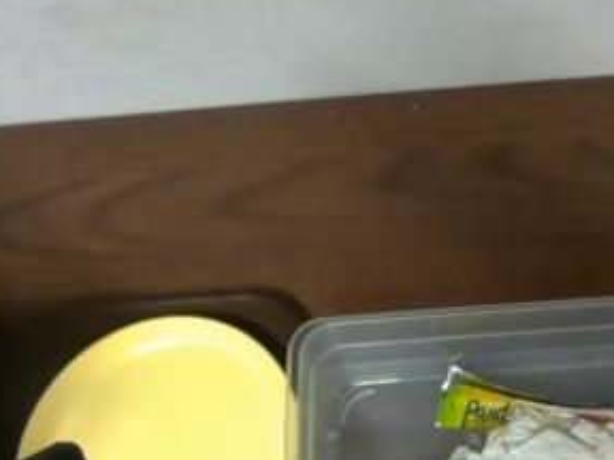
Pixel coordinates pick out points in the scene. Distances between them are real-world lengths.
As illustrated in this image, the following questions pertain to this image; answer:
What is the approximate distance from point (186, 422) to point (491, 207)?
0.28 m

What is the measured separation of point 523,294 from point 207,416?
24.4 cm

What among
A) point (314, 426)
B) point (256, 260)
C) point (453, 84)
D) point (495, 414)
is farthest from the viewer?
point (453, 84)

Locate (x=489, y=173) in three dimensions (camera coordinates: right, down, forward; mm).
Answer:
(152, -47, 561)

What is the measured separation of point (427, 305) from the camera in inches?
20.16

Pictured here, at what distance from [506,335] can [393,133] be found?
0.24m

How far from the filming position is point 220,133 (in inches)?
24.67

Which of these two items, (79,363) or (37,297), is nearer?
(79,363)

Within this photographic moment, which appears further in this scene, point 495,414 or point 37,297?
point 37,297

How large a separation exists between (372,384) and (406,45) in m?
0.28

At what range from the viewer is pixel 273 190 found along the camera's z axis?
586 millimetres

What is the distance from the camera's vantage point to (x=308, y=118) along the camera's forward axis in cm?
62.0

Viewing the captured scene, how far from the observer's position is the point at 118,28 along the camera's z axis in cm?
56.5

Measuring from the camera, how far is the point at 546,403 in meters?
0.43

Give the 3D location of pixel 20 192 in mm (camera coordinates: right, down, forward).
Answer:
(-235, -30, 627)

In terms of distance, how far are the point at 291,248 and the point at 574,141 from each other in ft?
0.83

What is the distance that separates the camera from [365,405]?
474 millimetres

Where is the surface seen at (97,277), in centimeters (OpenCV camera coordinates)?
(-15.9, 3.8, 57.1)

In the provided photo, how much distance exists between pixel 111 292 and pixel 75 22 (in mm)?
206

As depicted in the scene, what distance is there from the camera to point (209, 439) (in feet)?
1.60

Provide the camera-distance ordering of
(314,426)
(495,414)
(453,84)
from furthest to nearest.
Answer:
(453,84) > (495,414) > (314,426)

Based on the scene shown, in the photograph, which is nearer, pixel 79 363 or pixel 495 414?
pixel 495 414

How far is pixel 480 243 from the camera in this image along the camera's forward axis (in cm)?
53.0
